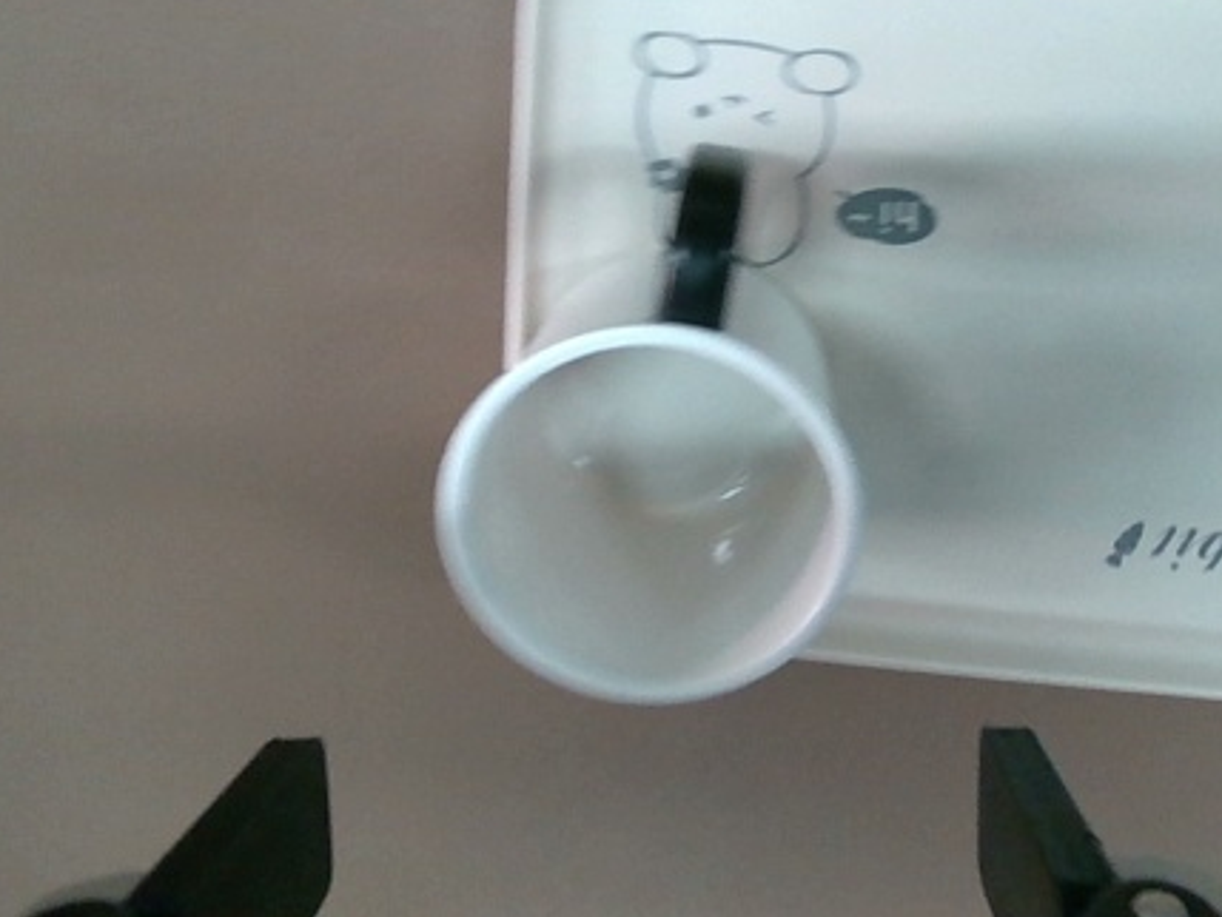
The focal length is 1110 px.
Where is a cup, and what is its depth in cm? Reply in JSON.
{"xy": [648, 491], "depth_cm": 33.9}
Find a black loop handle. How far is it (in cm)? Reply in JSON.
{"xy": [710, 206], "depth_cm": 30.8}
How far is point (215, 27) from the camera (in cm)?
30.1
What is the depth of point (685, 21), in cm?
29.6
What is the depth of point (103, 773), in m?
0.383
